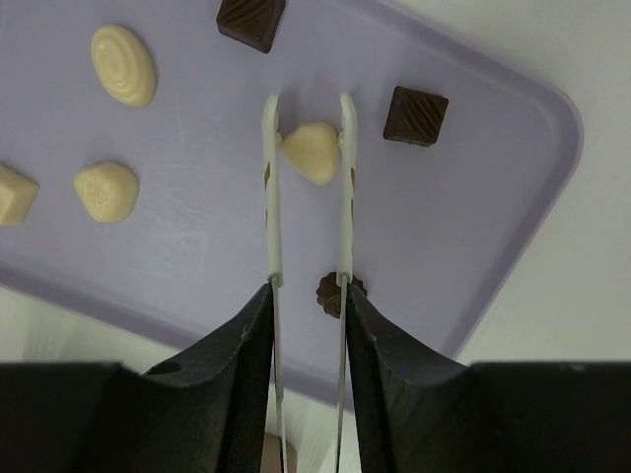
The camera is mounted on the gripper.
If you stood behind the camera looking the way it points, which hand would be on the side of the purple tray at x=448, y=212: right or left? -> right
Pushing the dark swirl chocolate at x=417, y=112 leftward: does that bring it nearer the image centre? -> yes
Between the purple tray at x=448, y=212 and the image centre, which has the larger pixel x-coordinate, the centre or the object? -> the object
